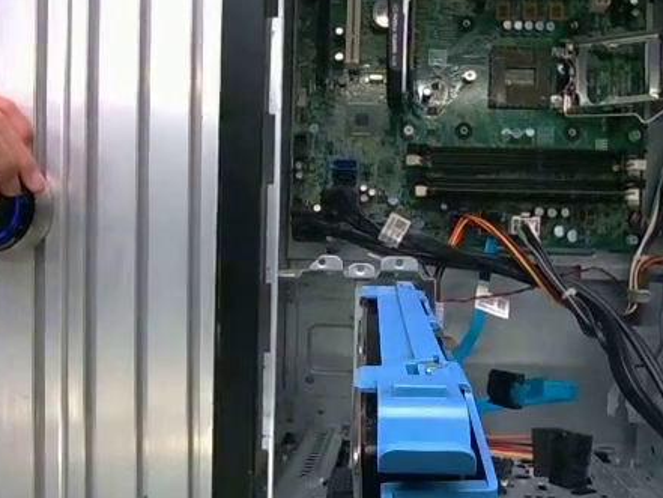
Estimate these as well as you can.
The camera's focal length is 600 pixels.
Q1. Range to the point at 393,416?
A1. Roughly 0.108 m

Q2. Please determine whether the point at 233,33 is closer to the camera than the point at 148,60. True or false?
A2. True

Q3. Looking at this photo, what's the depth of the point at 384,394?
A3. Roughly 0.117 m

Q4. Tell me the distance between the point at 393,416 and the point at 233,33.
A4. Roughly 0.213 m

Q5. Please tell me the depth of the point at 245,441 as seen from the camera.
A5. Roughly 0.264 m

